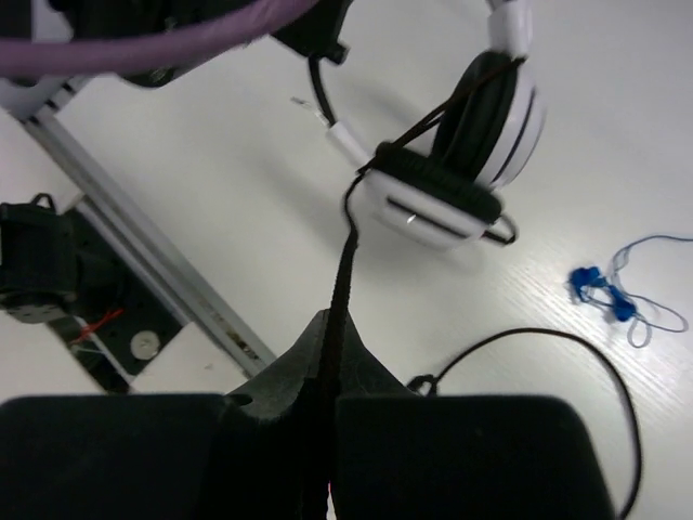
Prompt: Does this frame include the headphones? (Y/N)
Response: Y.

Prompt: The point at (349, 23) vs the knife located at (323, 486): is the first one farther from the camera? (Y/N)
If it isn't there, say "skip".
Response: skip

